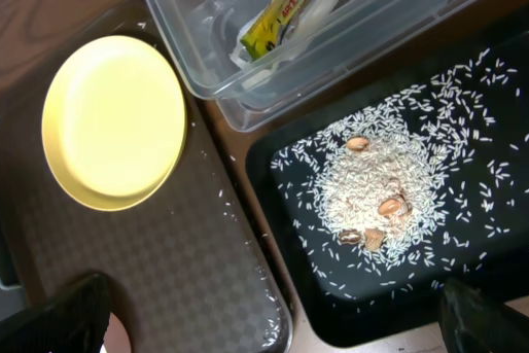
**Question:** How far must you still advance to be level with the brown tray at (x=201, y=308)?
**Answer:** ~187 millimetres

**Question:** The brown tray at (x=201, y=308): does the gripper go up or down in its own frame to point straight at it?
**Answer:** Down

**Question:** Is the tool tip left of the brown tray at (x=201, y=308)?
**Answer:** No

